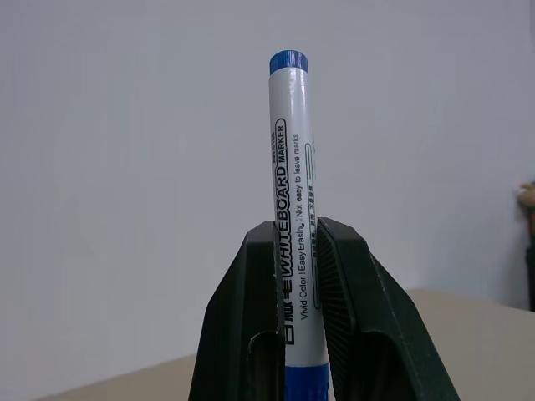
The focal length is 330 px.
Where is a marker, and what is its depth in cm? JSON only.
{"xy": [292, 141], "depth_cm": 9.3}
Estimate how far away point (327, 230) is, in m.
0.08
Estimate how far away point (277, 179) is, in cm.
9.2
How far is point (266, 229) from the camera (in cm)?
8.5
